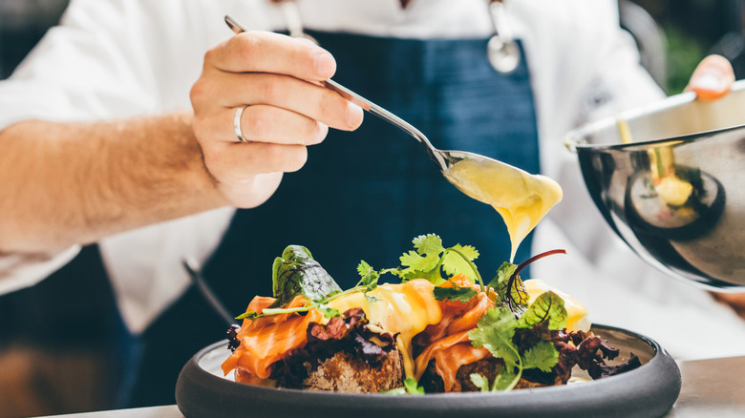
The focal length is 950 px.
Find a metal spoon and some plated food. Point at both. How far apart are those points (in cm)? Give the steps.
Metal spoon: pixel (435, 153), depth ≈ 56.5 cm
Plated food: pixel (414, 328), depth ≈ 47.3 cm
Difference across the image ≈ 9.4 cm
Depth difference = 56.5 - 47.3 = 9.2 cm
Total distance = √(difference across the image² + depth difference²) = √(9.4² + 9.2²) = 13.2 cm
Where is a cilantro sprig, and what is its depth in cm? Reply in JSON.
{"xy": [505, 344], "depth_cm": 43.8}
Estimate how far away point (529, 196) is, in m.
0.549
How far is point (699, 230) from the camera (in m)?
0.517
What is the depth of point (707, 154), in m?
0.496
